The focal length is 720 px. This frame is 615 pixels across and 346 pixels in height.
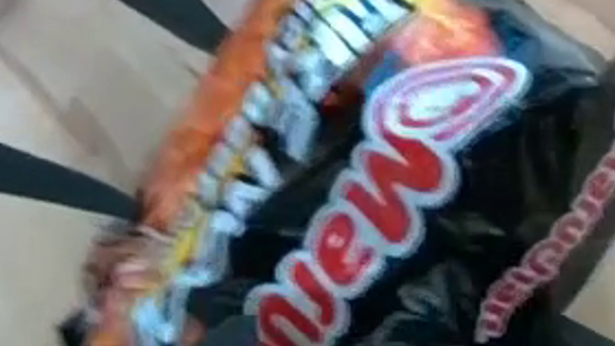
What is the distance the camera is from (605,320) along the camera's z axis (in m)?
0.129

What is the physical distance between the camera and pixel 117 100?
0.242 meters

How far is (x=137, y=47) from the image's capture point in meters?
0.244

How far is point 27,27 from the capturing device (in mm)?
294

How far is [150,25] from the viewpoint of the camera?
0.801ft

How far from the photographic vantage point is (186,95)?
8.72 inches

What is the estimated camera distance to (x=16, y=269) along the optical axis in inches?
9.65

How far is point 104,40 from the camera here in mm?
258

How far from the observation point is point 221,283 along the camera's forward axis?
143mm
